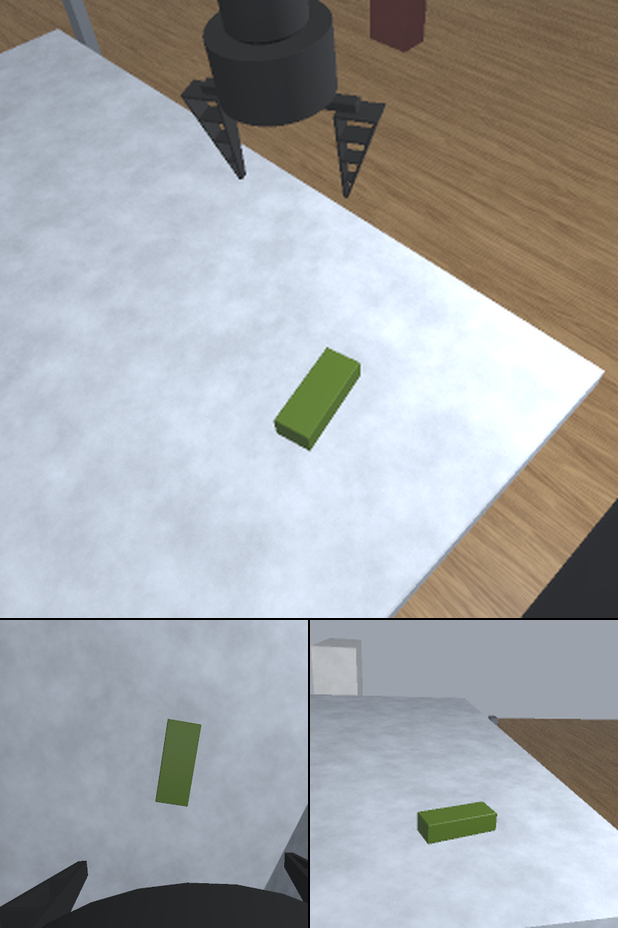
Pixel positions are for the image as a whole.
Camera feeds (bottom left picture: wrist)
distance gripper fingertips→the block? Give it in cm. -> 26.7cm
